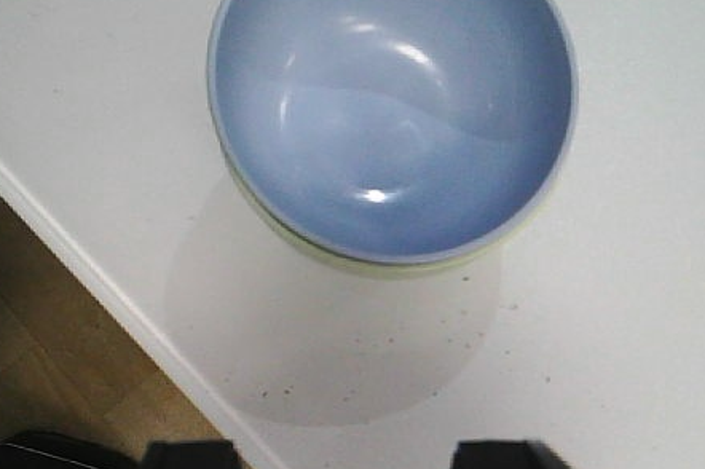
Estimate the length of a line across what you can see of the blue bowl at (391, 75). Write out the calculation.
Real size ≈ 13.4 cm
Opposite edges: (209, 94), (573, 94)
Size in the image = 573 - 209 = 364 px
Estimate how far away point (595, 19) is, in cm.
38.1
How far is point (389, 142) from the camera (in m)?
0.338
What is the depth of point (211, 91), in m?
0.271
